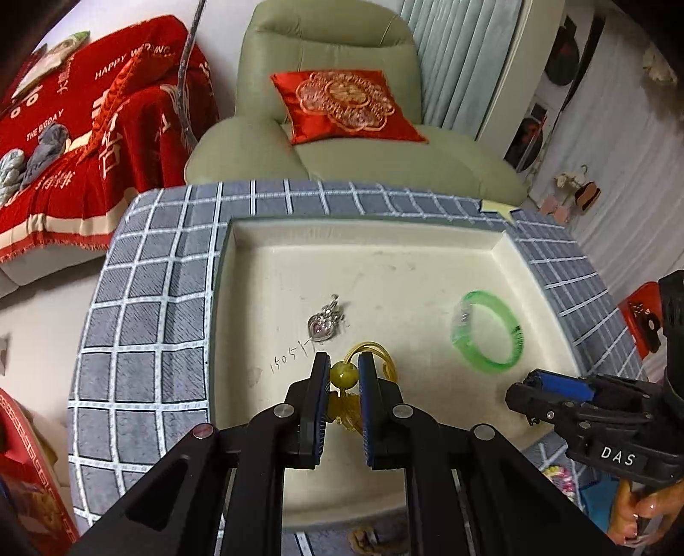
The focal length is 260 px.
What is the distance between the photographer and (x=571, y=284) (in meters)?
0.297

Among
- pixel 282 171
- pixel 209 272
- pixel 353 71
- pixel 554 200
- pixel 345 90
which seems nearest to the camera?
pixel 209 272

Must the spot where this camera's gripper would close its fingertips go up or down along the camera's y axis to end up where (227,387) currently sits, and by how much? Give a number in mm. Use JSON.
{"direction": "down", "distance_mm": 22}

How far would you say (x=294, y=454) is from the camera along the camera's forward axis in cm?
6.1

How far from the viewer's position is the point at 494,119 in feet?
2.809

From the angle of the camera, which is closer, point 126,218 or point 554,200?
point 126,218

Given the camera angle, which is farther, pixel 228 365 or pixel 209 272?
pixel 209 272

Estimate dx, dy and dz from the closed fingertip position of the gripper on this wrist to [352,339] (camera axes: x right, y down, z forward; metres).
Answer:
(0.005, -0.002, 0.053)

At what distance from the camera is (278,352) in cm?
16.8

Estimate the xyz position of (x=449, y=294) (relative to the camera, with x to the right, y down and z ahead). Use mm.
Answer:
(94, 1, 226)

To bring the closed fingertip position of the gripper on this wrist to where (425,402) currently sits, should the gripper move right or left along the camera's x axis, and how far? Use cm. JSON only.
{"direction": "right", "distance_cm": 5.5}

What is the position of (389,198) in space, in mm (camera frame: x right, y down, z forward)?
(55, -118, 312)

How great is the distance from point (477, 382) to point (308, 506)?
14.8 centimetres

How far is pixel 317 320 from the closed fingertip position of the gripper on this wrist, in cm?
5.4

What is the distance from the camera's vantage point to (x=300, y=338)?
177mm

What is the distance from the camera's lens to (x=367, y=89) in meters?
0.670

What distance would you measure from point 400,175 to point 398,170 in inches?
0.64

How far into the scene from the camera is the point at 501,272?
0.267 metres

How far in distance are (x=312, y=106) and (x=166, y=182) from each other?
1.492 feet

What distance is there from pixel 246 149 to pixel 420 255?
438 mm

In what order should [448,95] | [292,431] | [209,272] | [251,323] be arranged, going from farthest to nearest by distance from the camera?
[448,95] > [209,272] > [251,323] > [292,431]

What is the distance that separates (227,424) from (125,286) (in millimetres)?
153

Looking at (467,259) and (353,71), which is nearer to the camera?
(467,259)

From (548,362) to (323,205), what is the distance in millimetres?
294

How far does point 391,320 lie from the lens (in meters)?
0.198

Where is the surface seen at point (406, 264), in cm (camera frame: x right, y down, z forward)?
(5.7, -2.6, 23.8)

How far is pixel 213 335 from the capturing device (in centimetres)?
13.6
